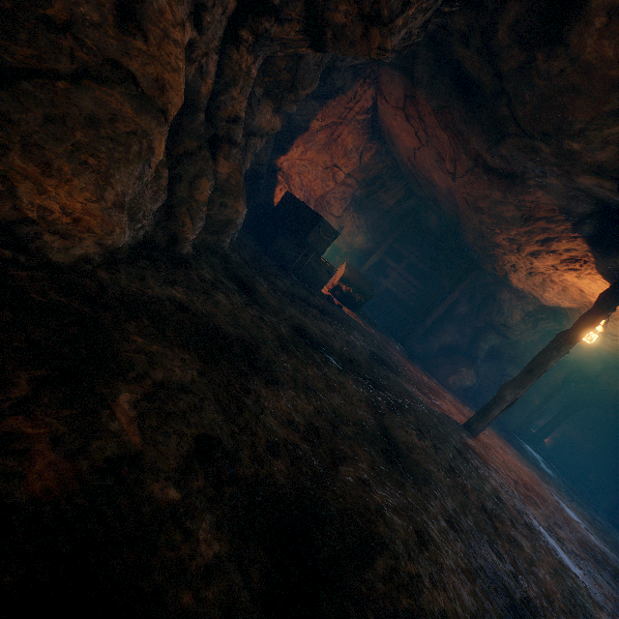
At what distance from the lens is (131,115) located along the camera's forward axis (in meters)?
2.22

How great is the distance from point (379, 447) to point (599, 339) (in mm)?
11011

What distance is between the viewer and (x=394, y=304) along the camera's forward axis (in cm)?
1355

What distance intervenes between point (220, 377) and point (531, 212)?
25.3 ft

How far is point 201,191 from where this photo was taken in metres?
3.81

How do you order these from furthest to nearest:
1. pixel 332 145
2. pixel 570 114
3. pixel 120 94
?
pixel 332 145 > pixel 570 114 > pixel 120 94

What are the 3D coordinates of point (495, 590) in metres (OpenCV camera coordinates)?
(1.43, 2.15, 2.37)

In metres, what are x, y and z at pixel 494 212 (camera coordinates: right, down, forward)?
(4.59, -2.41, 7.68)

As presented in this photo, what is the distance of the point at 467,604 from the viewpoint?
76.6 inches

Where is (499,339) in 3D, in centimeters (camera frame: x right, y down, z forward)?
(847, 136, 1379)

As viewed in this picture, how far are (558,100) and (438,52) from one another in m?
2.43

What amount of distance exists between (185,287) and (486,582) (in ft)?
11.4

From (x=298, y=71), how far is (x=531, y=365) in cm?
782

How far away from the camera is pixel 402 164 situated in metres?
11.4

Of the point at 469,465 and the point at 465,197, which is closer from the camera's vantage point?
the point at 469,465

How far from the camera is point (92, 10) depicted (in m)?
2.05

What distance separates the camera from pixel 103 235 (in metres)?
2.04

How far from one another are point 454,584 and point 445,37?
6.76 meters

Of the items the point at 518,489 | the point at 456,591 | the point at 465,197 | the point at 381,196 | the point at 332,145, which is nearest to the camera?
the point at 456,591

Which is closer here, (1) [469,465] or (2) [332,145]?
(1) [469,465]

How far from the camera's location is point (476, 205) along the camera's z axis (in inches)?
314

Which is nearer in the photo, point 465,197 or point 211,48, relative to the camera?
point 211,48

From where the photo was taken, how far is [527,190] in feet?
20.8
